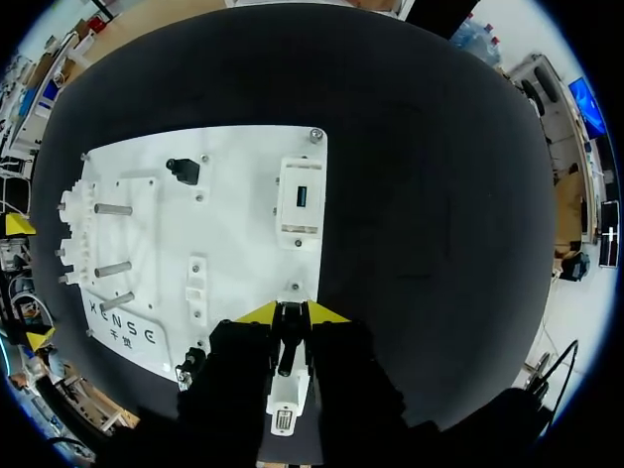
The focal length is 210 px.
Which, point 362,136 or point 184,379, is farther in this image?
point 362,136

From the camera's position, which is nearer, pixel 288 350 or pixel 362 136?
pixel 288 350

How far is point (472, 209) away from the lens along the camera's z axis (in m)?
0.16

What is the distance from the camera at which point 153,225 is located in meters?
0.14

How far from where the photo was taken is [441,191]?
0.519 feet

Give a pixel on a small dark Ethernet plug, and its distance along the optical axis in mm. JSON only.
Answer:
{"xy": [288, 345], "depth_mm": 87}

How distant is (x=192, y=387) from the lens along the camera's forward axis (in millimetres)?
46

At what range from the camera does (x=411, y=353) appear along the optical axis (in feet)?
0.54

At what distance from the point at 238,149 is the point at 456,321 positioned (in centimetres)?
26.0

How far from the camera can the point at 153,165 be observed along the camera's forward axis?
0.14m

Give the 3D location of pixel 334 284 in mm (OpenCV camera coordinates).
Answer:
(18, 39, 158)

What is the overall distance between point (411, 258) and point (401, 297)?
35mm

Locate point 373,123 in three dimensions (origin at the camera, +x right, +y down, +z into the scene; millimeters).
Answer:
(52, -92, 153)

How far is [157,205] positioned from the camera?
13.9 cm

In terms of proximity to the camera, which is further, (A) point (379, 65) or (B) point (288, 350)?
(A) point (379, 65)

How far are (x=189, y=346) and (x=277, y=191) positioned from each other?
15.6 centimetres

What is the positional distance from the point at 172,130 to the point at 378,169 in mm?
186

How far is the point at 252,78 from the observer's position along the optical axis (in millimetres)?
145

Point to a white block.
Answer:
[281, 401]
